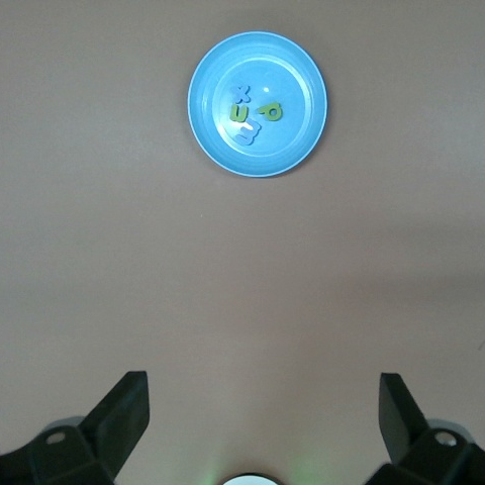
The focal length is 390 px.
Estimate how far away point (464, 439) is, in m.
0.104
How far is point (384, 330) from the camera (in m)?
0.639
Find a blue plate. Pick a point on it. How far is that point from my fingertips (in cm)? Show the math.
Where the fingertips would meet: at (263, 394), depth ≈ 16.4 cm
Blue plate: at (301, 136), depth ≈ 57.6 cm
Ahead = object depth - fingertip depth = 57.6 - 16.4 = 41.2 cm
Right of the fingertips ≈ 3.0 cm
Down from the fingertips ≈ -22.4 cm
Straight-line distance = √(ahead² + right² + down²) = √(41.2² + 3.0² + (-22.4)²) = 47.0 cm
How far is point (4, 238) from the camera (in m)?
0.624
